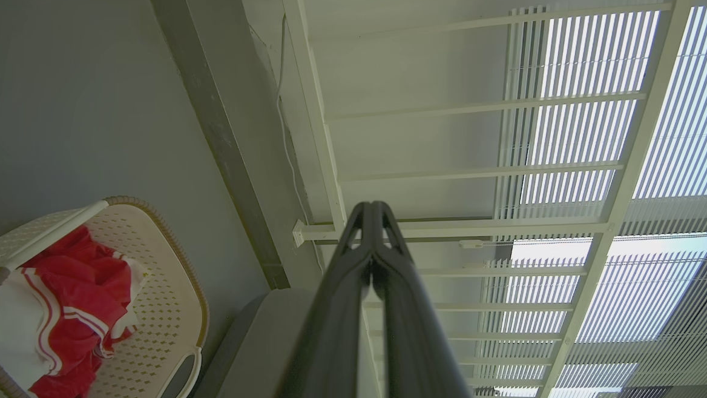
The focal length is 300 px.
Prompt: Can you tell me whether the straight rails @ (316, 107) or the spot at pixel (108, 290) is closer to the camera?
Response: spot at pixel (108, 290)

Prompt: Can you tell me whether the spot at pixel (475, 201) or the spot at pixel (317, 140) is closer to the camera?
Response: spot at pixel (317, 140)

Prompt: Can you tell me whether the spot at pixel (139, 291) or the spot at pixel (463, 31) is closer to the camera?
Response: spot at pixel (139, 291)

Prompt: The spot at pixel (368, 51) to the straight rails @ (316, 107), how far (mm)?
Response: 226

